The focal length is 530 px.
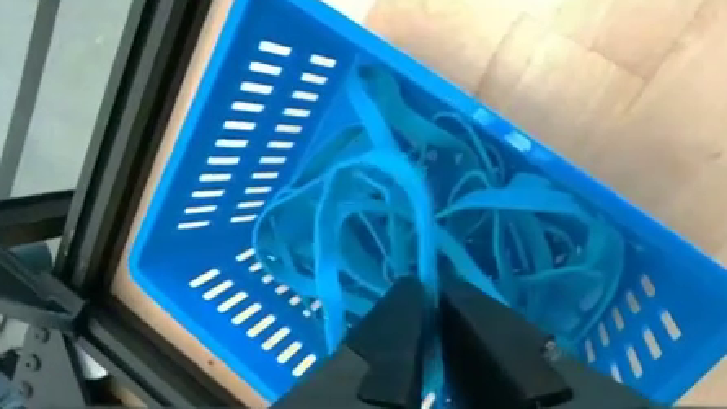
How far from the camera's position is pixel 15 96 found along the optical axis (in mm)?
1637

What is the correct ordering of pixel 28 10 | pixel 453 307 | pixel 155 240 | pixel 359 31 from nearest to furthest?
pixel 453 307
pixel 359 31
pixel 155 240
pixel 28 10

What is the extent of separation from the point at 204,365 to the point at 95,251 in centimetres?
7.4

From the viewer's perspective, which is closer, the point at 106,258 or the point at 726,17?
the point at 726,17

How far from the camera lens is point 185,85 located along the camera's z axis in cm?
22.7

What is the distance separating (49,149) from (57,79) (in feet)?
0.714

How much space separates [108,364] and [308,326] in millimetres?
122

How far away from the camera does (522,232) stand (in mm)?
168

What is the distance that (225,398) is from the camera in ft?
0.818

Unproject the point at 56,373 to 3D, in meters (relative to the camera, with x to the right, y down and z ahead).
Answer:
(-0.154, 0.085, 0.268)

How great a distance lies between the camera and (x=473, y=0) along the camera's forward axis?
17.6 cm

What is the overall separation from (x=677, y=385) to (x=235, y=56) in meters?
0.144

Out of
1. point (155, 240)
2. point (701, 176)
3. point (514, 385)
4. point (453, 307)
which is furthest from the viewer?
point (155, 240)

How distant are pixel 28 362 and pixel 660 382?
0.956ft

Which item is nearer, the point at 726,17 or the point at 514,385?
the point at 514,385

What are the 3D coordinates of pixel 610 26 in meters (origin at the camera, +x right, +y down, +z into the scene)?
(0.076, -0.055, 0.160)

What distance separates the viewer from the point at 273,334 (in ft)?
0.611

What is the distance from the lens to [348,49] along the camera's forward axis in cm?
18.5

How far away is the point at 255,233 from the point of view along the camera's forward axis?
206 mm

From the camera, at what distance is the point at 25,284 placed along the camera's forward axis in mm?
255

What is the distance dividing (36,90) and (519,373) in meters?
1.849

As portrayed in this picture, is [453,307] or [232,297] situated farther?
[232,297]

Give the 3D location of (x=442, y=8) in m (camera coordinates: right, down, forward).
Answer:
(0.027, -0.067, 0.181)
